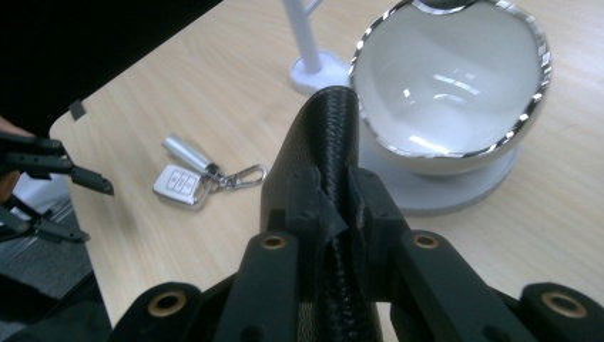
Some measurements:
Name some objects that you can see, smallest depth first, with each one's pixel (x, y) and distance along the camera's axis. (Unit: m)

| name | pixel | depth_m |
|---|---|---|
| round white chrome bowl | [442, 91] | 0.253 |
| white stand | [413, 194] | 0.257 |
| silver car key | [180, 185] | 0.321 |
| white stand | [315, 70] | 0.357 |

